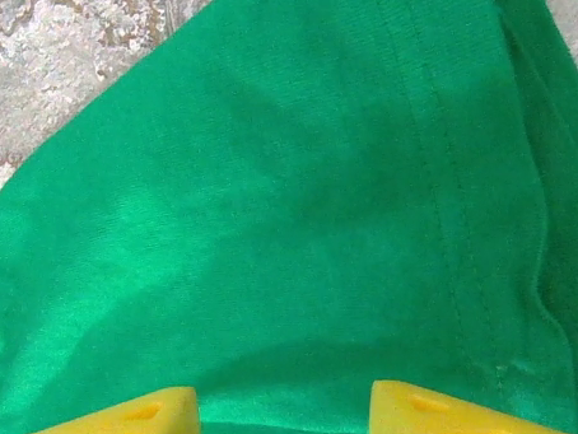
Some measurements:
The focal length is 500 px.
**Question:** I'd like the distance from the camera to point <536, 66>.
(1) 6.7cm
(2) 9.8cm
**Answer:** (2)

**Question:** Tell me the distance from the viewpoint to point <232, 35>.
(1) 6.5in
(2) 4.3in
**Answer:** (2)

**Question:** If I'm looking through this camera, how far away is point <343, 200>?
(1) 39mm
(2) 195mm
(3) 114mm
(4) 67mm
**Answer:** (3)

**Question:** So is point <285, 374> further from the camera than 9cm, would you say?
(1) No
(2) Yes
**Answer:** (2)

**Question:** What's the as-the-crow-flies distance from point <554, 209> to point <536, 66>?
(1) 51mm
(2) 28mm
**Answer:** (2)

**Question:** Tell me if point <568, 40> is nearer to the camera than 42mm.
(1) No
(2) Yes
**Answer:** (1)

